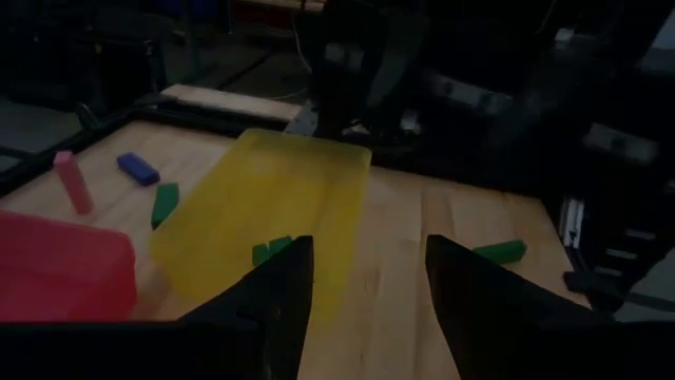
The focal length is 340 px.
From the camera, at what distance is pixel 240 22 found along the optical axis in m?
3.506

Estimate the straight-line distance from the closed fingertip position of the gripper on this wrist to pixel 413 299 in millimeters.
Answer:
284

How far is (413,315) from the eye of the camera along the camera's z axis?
0.351m

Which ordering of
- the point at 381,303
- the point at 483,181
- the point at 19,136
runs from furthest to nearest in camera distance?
the point at 19,136, the point at 483,181, the point at 381,303

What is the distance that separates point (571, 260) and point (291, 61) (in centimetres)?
346.7

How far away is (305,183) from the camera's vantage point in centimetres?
50.9

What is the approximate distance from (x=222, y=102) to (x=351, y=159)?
1.183 ft

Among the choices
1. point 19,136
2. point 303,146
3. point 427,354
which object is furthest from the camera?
point 19,136

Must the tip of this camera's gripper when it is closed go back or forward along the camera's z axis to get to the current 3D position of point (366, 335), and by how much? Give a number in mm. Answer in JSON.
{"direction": "forward", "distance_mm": 218}

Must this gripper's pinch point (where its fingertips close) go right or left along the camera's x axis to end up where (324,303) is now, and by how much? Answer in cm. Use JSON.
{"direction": "left", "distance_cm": 2.5}

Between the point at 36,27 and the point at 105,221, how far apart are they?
2.566 m

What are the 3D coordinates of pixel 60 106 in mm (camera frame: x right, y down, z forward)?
(-1931, -600, 2335)

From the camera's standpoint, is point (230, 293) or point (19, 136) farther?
point (19, 136)

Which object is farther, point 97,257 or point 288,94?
point 288,94

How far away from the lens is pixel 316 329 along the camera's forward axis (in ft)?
1.071

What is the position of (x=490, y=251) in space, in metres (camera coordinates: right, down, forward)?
(0.181, 0.071, 0.408)

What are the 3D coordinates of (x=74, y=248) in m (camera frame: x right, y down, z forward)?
(-0.249, 0.052, 0.317)

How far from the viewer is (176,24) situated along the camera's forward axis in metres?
3.574

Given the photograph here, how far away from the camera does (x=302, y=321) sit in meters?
0.088

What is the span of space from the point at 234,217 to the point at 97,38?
2.297 m

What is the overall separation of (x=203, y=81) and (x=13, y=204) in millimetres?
2747

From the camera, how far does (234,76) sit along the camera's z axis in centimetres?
305.2

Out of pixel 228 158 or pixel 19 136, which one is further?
pixel 19 136

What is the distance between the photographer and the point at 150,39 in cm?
211.4

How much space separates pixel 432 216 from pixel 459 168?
0.412ft

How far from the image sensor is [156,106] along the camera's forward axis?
0.642 metres

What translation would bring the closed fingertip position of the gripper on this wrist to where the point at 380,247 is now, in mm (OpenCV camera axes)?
(40, 49, 315)
